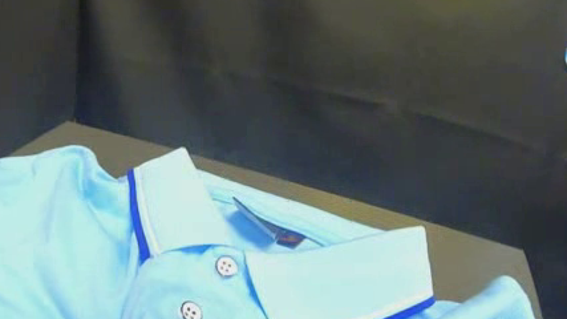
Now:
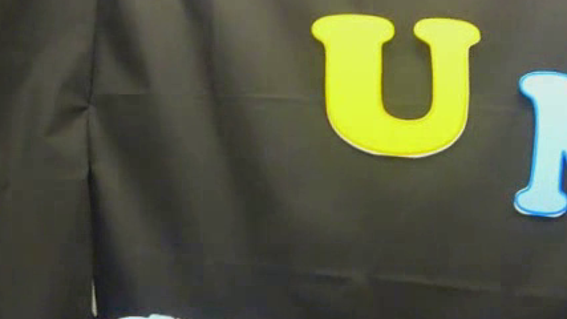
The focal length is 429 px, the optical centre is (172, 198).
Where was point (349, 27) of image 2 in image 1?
out of view
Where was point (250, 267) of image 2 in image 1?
[266, 88]
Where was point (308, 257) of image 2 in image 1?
[337, 79]
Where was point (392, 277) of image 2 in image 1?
[431, 113]
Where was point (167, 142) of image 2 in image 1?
out of view
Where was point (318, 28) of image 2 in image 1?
out of view
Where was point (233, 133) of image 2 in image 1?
out of view
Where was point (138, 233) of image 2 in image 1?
[133, 43]
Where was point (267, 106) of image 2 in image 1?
out of view
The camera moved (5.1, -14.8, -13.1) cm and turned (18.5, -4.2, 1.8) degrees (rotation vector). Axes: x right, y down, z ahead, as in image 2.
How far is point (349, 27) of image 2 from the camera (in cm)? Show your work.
Match in image 1: out of view, so can't triangulate
Depth by eye ≈ 66.1 cm
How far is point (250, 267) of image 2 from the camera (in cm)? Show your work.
Match in image 1: (266, 88)
Lens distortion: too large to triangulate
Depth by eye ≈ 83.4 cm
